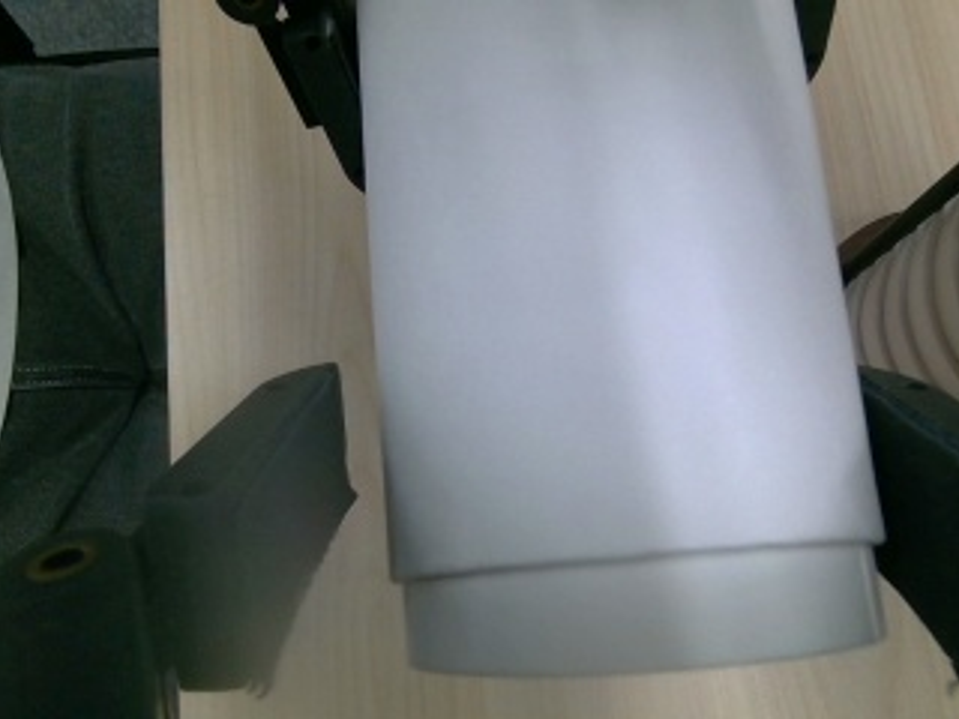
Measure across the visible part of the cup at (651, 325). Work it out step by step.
Physical span ≈ 5.9 cm
Endpoints: (375, 346), (847, 311)
Span in pixels = √((847 - 375)² + (346 - 311)²) = 473 px
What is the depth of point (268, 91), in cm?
27.8
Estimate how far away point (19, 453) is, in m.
0.314
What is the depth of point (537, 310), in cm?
7.1
